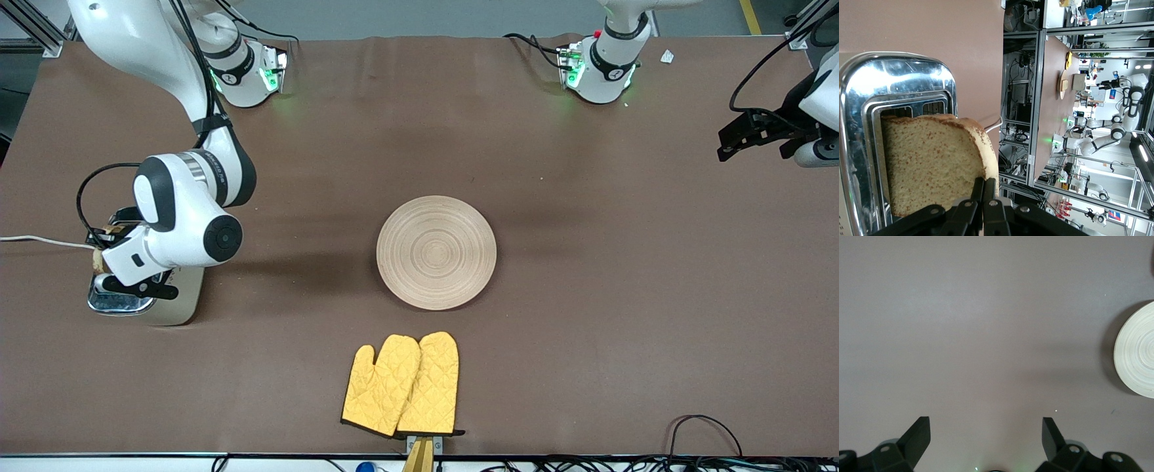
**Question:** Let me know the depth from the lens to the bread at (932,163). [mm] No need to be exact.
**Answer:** 175 mm.

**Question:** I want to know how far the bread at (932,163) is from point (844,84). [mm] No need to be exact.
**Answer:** 98 mm.

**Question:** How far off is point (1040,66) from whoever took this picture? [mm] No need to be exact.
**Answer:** 1328 mm.

